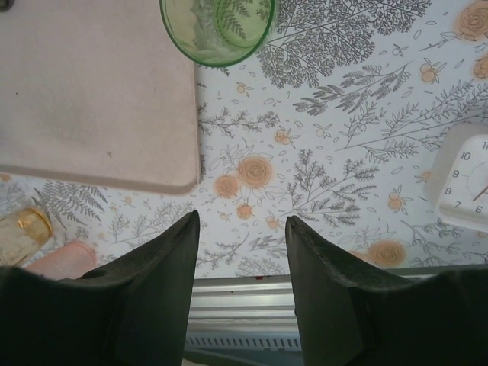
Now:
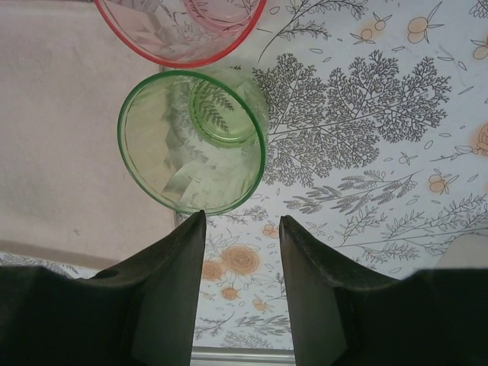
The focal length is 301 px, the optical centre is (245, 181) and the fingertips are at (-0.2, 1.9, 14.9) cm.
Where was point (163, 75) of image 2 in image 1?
out of view
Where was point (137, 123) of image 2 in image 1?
out of view
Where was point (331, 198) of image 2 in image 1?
[335, 97]
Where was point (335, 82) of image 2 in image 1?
out of view
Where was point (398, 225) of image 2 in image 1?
[396, 120]
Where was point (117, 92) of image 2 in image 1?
[153, 9]
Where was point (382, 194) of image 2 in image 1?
[379, 89]
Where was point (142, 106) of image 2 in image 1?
out of view
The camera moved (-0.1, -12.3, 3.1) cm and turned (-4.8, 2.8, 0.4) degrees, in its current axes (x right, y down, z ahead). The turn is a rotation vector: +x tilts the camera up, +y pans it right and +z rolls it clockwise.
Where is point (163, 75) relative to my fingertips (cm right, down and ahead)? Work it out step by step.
In image 1: out of view, so can't triangulate
Depth ~ 14.3 cm
Right of the camera = (x - centre x) * depth / focal length = (163 - 245) * 14.3 / 301 = -3.9 cm
Down from the camera = (y - centre y) * depth / focal length = (75 - 181) * 14.3 / 301 = -5.0 cm
Offset = (right, down, depth) - fingertips = (-3.9, -5.0, 14.3) - (-0.2, 1.9, 14.9) = (-3.7, -6.9, -0.6) cm
Would closing now pinch that exact spot? no
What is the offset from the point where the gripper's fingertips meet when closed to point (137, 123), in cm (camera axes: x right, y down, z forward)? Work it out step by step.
In image 1: out of view, so can't triangulate
Depth ~ 16.7 cm
Right of the camera = (x - centre x) * depth / focal length = (137 - 245) * 16.7 / 301 = -6.0 cm
Down from the camera = (y - centre y) * depth / focal length = (123 - 181) * 16.7 / 301 = -3.2 cm
Offset = (right, down, depth) - fingertips = (-6.0, -3.2, 16.7) - (-0.2, 1.9, 14.9) = (-5.8, -5.1, 1.8) cm
Would closing now pinch that exact spot? no
